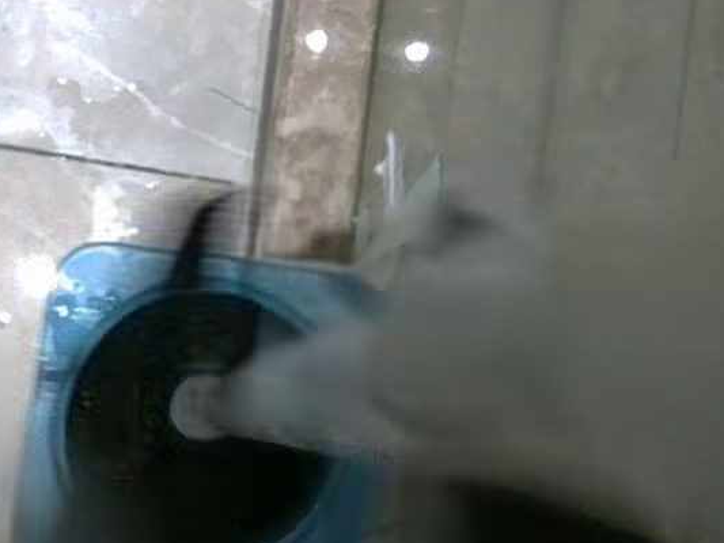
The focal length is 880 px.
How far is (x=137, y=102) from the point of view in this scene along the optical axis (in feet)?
1.357

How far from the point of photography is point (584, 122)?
450 mm

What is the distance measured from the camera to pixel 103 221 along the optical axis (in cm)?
40.8

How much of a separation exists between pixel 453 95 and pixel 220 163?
11.7 cm

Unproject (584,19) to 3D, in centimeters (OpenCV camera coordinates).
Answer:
(10.8, -12.5, 45.2)

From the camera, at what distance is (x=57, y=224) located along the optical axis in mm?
403

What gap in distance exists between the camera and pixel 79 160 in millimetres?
407

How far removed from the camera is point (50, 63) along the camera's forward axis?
40.6 cm

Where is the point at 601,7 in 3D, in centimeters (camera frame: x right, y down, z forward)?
(11.6, -13.1, 45.4)

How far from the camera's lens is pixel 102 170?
409mm

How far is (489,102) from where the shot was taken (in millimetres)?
440

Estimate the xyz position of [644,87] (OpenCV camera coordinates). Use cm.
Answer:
(13.7, -9.1, 45.6)

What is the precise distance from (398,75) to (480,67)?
1.67 inches

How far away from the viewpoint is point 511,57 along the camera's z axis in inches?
17.46
